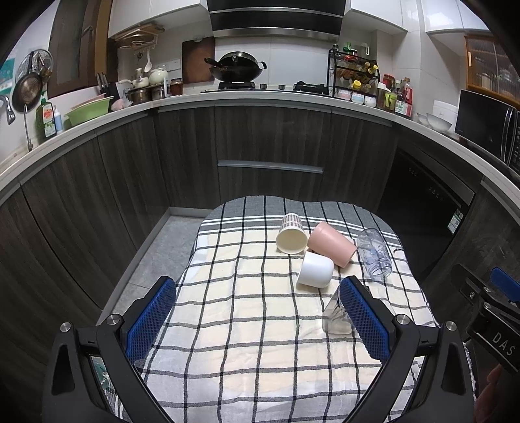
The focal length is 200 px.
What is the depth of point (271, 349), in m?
0.29
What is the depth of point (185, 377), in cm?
23.2
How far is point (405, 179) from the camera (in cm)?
79.0
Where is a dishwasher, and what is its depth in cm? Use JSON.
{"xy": [425, 203], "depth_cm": 63.5}
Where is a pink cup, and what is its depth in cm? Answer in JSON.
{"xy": [325, 241], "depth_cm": 43.2}
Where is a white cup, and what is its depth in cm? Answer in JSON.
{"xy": [317, 269], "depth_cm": 36.5}
